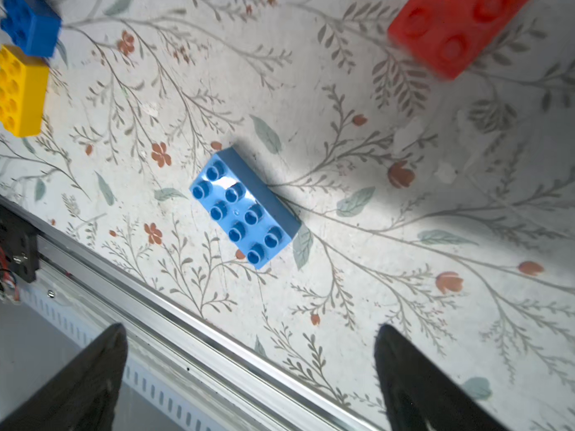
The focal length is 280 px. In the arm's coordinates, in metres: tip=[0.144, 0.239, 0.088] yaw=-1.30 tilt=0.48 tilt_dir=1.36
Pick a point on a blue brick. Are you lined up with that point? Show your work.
Blue brick: pixel (258, 224)
Where the gripper would land: (313, 239)
Offset right in the image ≈ -0.027 m
Offset up in the image ≈ 0.012 m
Image right, in the arm's axes = (cos(yaw), sin(yaw)) = (cos(-1.30), sin(-1.30)) = (0.267, -0.964)
Image up, in the arm's axes = (-sin(yaw), cos(yaw)) = (0.964, 0.267)
Move = offset right × image right + offset up × image up = -0.027 × (0.267, -0.964) + 0.012 × (0.964, 0.267) = (0.004, 0.029) m
Goal = tip + move = (0.144, 0.239) + (0.004, 0.029) = (0.148, 0.268) m
Length of the move = √(0.004² + 0.029²) = 0.029 m
Lined up (within 0.02 m)? 0.029 ≥ 0.02, so no
